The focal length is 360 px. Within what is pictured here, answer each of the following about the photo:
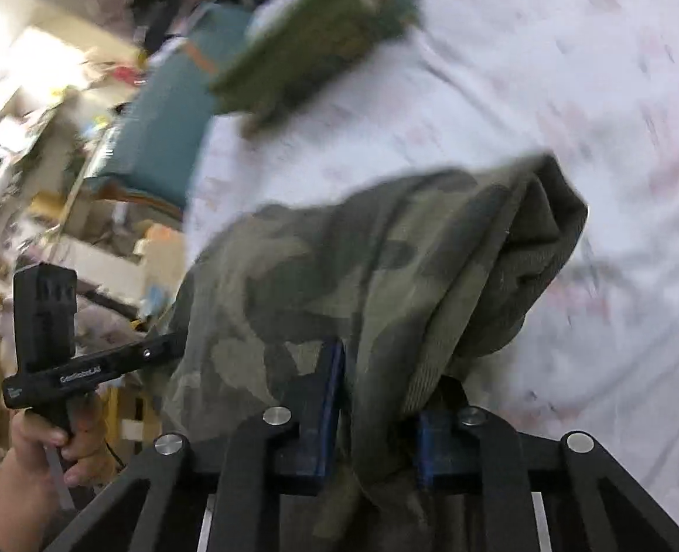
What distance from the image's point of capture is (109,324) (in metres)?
1.405

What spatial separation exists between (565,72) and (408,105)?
0.519 feet

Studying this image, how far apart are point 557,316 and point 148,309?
242.3 cm

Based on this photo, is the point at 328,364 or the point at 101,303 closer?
the point at 328,364

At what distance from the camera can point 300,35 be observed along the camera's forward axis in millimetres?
339

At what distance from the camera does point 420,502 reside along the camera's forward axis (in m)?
0.095

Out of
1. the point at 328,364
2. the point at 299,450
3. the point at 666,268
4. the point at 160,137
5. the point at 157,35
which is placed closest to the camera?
the point at 299,450

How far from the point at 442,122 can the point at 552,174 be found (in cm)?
20.5

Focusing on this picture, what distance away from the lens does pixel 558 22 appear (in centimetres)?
20.1

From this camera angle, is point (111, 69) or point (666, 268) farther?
point (111, 69)

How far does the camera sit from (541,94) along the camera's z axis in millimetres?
205

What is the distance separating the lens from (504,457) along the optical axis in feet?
0.203

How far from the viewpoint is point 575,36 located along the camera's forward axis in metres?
0.188

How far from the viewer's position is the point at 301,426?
8.0cm

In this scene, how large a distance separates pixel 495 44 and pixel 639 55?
0.441 ft

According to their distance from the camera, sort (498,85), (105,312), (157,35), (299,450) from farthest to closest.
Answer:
(105,312), (157,35), (498,85), (299,450)

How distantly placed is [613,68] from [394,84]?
22.8cm

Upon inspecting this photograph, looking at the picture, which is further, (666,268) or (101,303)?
(101,303)

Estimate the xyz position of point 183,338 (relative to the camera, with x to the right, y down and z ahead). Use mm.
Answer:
(-124, 50, 265)

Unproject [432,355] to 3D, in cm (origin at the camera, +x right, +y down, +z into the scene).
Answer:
(2.3, 2.1, 8.9)

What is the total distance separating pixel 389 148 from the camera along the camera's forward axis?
316 millimetres

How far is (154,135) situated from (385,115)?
500 millimetres

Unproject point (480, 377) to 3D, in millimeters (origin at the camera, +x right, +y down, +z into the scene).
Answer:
(78, 58, 188)
